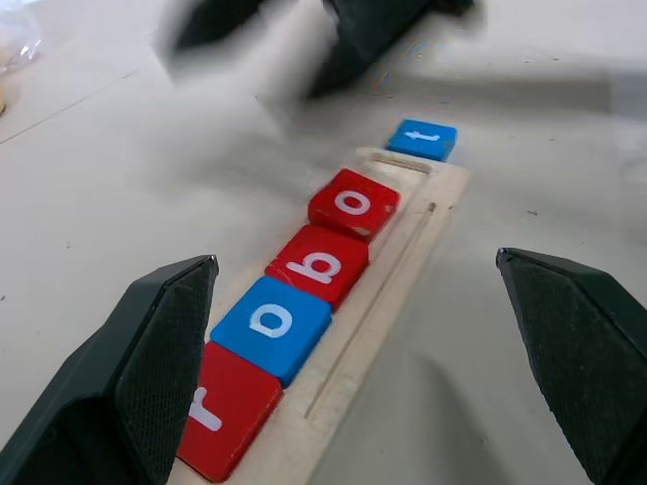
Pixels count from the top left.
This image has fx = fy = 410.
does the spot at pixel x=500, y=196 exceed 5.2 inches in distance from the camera yes
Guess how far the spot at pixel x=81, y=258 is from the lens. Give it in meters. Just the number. 0.183
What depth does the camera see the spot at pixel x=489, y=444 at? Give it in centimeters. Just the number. 11.1
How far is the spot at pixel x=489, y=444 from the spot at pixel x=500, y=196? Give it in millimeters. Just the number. 116
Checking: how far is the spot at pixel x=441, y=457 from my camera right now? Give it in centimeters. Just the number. 11.0
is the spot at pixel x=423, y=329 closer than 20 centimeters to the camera yes
